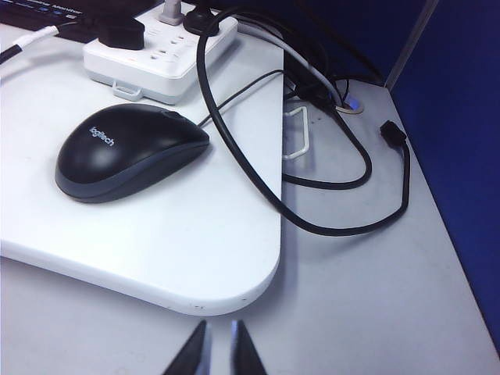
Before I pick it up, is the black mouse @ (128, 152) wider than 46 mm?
Yes.

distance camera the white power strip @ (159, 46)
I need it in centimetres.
~33.2 cm.

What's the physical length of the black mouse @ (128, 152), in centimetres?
~9.5 cm.

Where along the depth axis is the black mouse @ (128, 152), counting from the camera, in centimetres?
~21.6 cm.

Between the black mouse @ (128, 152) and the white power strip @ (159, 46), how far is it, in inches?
~6.3 in.

